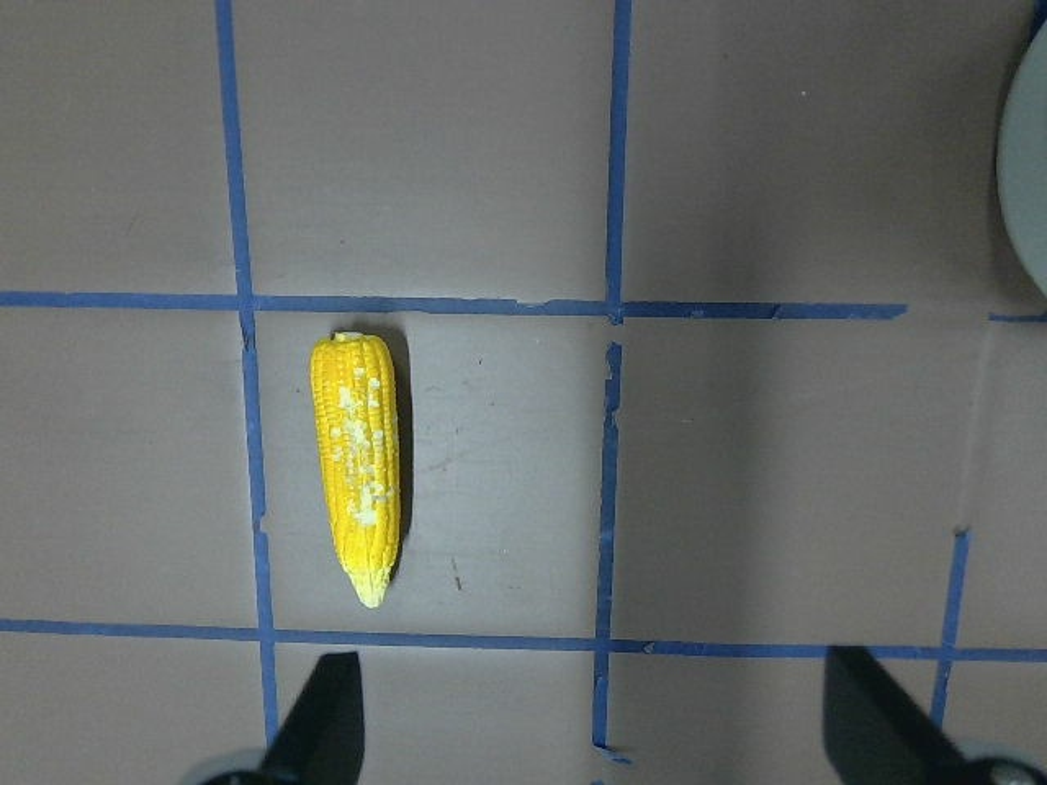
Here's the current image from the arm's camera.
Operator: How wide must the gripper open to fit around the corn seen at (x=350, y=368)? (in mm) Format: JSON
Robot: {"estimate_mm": 48}
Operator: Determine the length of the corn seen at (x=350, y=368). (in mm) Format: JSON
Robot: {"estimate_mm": 183}
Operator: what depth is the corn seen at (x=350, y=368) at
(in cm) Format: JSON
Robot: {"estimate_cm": 45}
